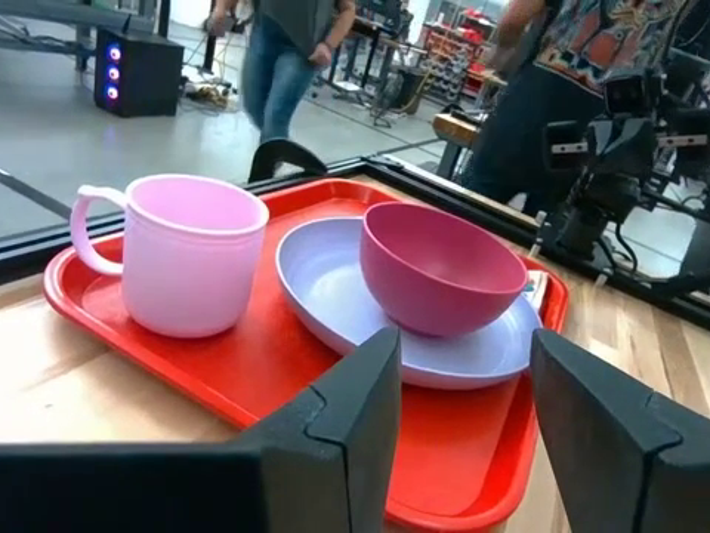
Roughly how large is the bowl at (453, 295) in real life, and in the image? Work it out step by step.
Actual span ~ 12.5 cm
Edge pixels: (361, 237), (505, 310)
Span in pixels = sqrt((505 - 361)**2 + (310 - 237)**2) = 161 px
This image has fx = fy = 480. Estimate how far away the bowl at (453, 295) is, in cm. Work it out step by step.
Depth = focal length * actual span / span in pixels = 480 * 12.5 / 161 = 37.3 cm
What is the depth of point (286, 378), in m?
0.33
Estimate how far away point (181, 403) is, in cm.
28.5
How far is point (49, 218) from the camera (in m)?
1.96
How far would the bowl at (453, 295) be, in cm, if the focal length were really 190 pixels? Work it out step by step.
Depth = focal length * actual span / span in pixels = 190 * 12.5 / 161 = 14.8 cm
